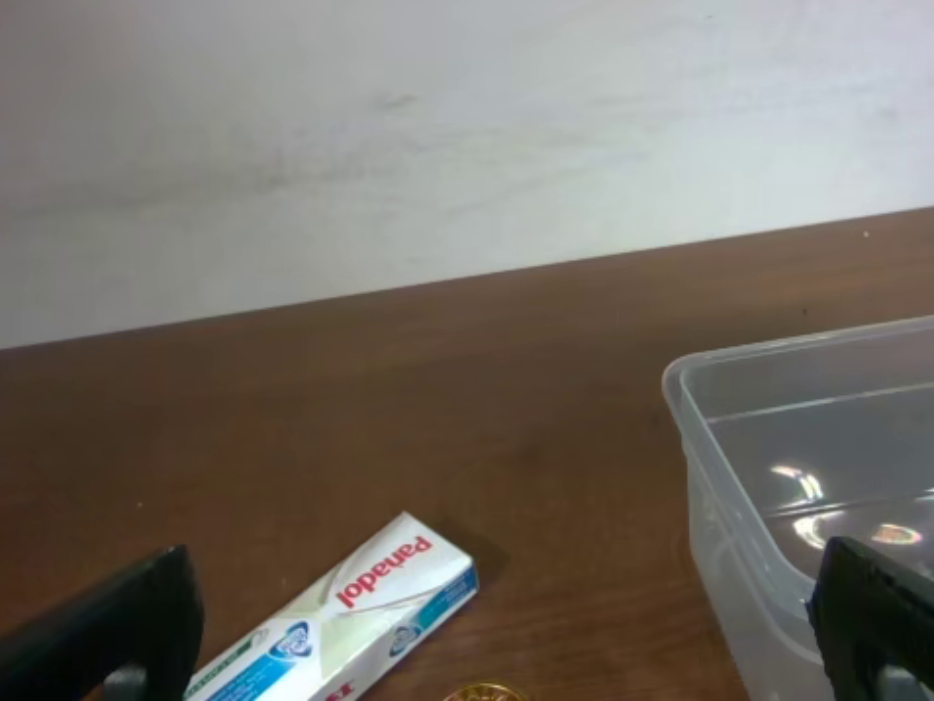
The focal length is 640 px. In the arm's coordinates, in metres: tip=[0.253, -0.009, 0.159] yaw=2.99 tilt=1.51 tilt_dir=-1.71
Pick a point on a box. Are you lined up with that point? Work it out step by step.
Box: at (347, 629)
Going straight down, the gripper lands: below the image
Offset right in the image ≈ -0.085 m
Offset up in the image ≈ 0.099 m
Image right, in the arm's axes = (cos(yaw), sin(yaw)) = (cos(2.99), sin(2.99)) = (-0.989, 0.151)
Image up, in the arm's axes = (-sin(yaw), cos(yaw)) = (-0.151, -0.989)
Move = offset right · image right + offset up · image up = -0.085 · (-0.989, 0.151) + 0.099 · (-0.151, -0.989) = (0.069, -0.111) m
New position = tip + move = (0.253, -0.009) + (0.069, -0.111) = (0.322, -0.120) m
Length of the move = √(0.069² + (-0.111)²) = 0.131 m
Lined up (within 0.02 m)? 0.131 ≥ 0.02, so no
